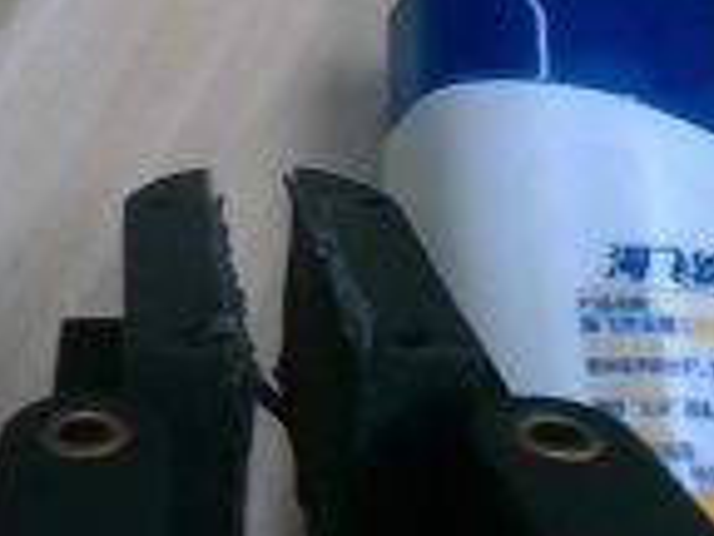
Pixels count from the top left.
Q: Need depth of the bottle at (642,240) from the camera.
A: 11.6 centimetres.
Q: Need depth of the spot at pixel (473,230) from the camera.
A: 11.5 centimetres.
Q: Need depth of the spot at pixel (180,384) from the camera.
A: 7.5 centimetres.
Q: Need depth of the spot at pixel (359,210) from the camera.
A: 9.6 centimetres.
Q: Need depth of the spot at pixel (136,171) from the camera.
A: 13.9 centimetres.
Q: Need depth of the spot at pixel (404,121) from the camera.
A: 11.6 centimetres.
